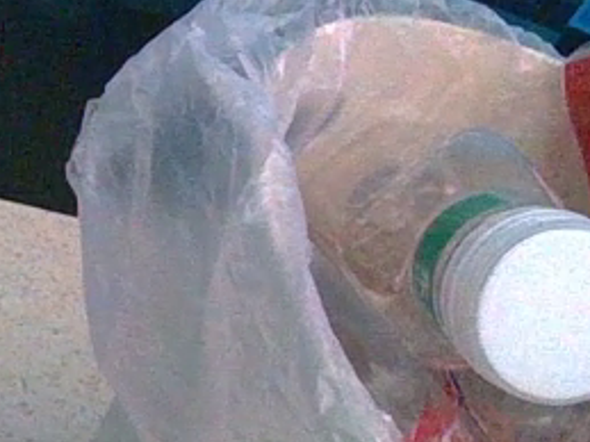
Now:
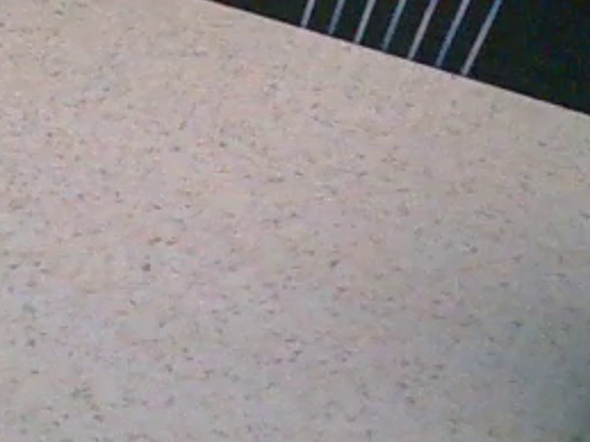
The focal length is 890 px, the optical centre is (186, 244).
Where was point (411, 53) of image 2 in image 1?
out of view
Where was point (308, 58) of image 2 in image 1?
out of view
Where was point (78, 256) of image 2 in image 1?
out of view
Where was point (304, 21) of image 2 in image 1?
out of view
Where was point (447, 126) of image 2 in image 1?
out of view
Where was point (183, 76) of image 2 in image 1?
out of view
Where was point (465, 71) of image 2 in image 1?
out of view
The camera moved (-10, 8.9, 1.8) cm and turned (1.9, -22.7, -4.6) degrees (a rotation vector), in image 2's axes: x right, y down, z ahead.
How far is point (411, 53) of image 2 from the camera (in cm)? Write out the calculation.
Same point in image 1: out of view, so can't triangulate
Depth ≈ 58.5 cm
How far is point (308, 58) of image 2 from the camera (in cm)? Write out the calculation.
Same point in image 1: out of view, so can't triangulate
Depth ≈ 56.7 cm
